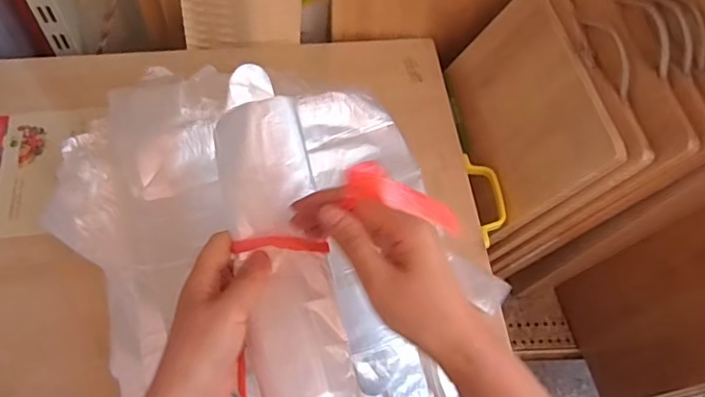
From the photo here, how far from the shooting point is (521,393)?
0.337 metres

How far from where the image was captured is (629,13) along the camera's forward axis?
24.48 inches

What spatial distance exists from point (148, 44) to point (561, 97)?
56.6cm

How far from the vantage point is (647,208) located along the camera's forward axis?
2.104 feet

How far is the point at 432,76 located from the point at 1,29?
25.13 inches

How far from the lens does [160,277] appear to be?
1.562ft

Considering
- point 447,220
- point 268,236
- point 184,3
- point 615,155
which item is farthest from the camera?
point 184,3

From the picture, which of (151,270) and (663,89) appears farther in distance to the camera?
(663,89)

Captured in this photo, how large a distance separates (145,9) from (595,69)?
1.888ft

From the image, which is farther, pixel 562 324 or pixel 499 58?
pixel 562 324

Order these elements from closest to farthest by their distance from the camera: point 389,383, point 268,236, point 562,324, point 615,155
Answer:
point 268,236 < point 389,383 < point 615,155 < point 562,324

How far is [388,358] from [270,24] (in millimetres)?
477

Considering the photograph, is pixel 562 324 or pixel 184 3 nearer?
pixel 184 3

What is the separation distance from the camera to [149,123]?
514 mm

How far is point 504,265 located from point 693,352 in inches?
9.62

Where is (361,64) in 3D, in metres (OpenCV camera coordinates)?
(0.008, -0.180, 0.762)

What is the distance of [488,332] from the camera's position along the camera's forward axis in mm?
345

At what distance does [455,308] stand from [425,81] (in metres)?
0.447

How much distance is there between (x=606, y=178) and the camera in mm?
580

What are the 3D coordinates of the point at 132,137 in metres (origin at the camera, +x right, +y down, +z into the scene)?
(-0.217, -0.059, 0.510)

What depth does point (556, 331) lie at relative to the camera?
79.4 centimetres

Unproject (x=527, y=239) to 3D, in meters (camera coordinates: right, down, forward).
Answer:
(0.204, 0.052, 0.670)

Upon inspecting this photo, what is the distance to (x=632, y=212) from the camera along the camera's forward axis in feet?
2.146
